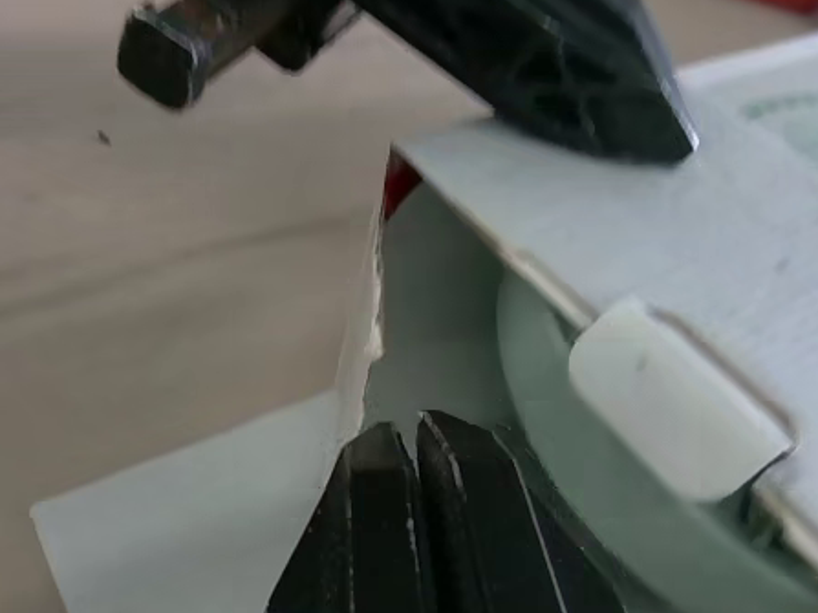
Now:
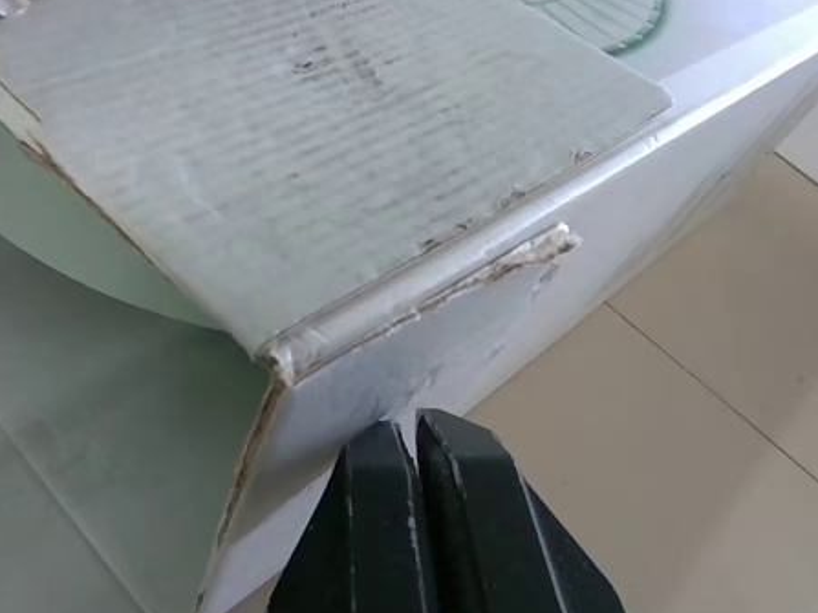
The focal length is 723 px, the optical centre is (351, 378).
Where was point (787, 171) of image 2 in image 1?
out of view
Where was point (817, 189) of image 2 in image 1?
out of view
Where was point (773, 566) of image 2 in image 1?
out of view
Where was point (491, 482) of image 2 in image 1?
on the gripper
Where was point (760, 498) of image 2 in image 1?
out of view
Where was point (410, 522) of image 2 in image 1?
on the gripper
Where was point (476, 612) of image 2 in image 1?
on the gripper
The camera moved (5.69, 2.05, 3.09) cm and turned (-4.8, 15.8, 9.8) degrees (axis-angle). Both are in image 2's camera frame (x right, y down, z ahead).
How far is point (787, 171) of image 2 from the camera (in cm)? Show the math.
In image 1: out of view, so can't triangulate
Depth by eye ≈ 29.1 cm
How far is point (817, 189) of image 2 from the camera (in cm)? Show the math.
In image 1: out of view, so can't triangulate
Depth by eye ≈ 28.9 cm
